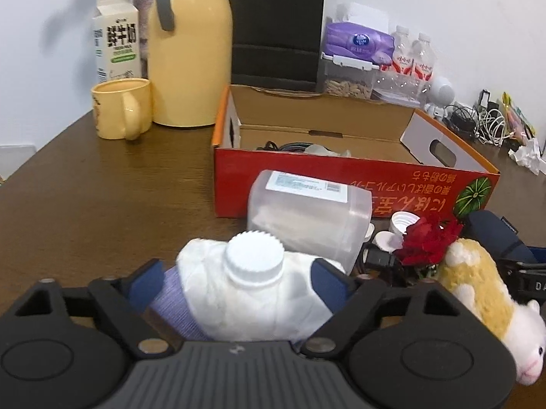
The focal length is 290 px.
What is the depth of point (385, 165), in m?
0.222
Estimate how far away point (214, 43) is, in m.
0.386
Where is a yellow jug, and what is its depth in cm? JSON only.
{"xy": [189, 17], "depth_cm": 34.7}
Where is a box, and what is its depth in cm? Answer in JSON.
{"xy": [115, 22], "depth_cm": 41.4}
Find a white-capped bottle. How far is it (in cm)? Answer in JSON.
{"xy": [423, 55], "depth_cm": 53.0}
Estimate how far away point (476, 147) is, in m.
0.510
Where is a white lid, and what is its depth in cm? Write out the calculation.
Location: (253, 255)
Edge pixels: (224, 256), (282, 261)
Apparent span = √((282 - 224)² + (261 - 256)²) = 58 px
Real span ≈ 3.6 cm
Distance from the camera = focal length · real span / apparent span = 290 · 3.6 / 58 = 18.0 cm
